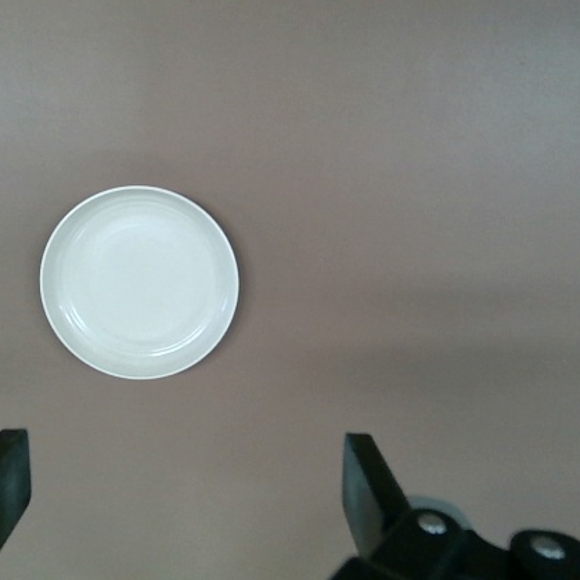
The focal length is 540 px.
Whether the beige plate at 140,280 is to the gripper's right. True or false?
false
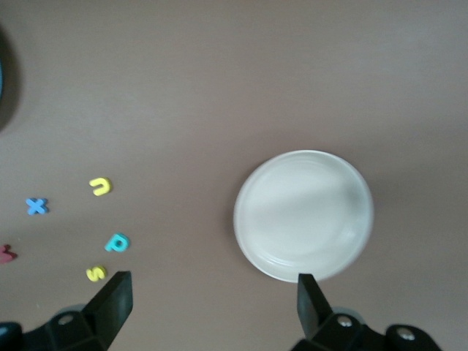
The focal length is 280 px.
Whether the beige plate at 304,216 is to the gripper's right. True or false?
true
